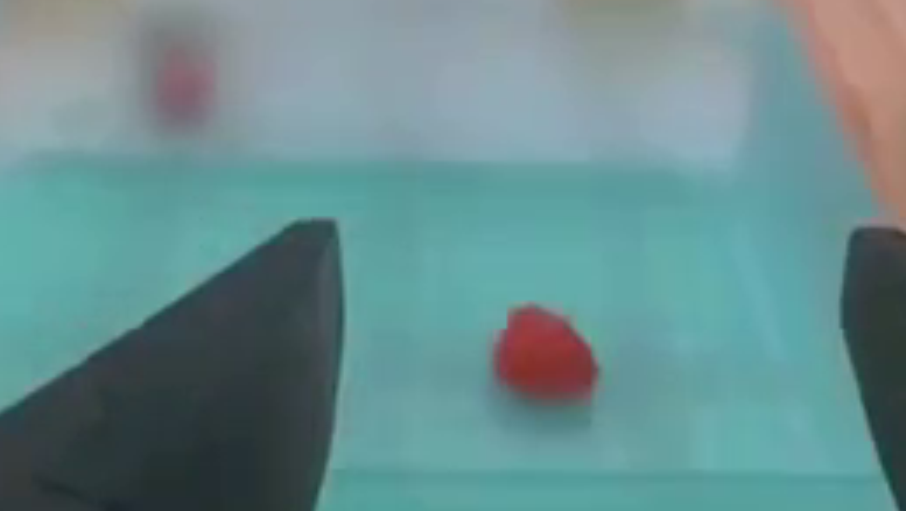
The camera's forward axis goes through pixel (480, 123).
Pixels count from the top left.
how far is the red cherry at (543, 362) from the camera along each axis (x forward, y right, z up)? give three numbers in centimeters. (29.0, 1.8, -6.2)
